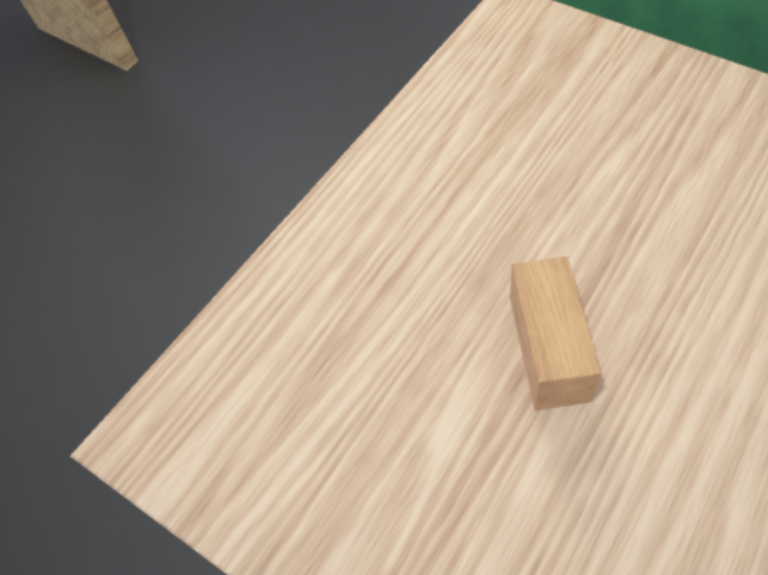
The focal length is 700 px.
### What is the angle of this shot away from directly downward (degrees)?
32°

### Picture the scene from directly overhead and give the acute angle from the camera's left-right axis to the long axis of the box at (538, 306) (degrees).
85°

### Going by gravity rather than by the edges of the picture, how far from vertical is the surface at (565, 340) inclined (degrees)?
90°

